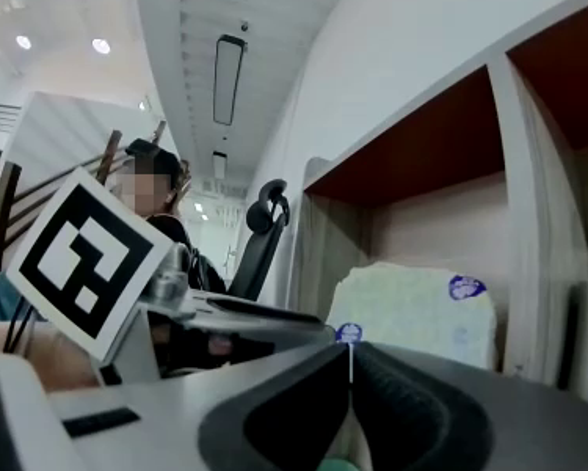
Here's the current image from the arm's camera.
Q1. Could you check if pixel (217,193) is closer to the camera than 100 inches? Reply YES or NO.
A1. NO

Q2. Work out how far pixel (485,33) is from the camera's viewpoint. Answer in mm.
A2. 188 millimetres

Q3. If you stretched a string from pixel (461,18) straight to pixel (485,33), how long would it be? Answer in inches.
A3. 3.2 inches

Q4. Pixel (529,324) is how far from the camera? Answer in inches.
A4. 2.2 inches

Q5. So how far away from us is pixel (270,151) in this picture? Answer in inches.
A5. 88.9 inches

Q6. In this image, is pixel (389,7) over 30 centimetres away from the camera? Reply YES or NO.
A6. YES

